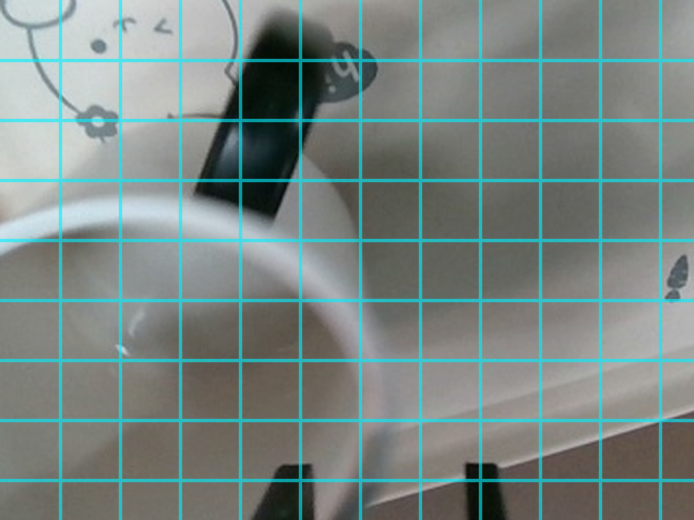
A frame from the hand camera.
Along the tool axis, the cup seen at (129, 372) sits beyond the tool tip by 5 centimeters.
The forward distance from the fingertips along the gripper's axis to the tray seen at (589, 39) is 6 centimeters.
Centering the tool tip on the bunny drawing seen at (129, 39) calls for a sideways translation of 7 centimeters to the left.
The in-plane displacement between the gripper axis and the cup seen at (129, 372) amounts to 8 centimeters to the left and 2 centimeters up.
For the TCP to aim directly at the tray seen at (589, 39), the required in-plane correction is 5 centimeters to the right and 11 centimeters up.
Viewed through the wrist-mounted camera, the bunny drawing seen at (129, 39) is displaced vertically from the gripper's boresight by 11 centimeters up.
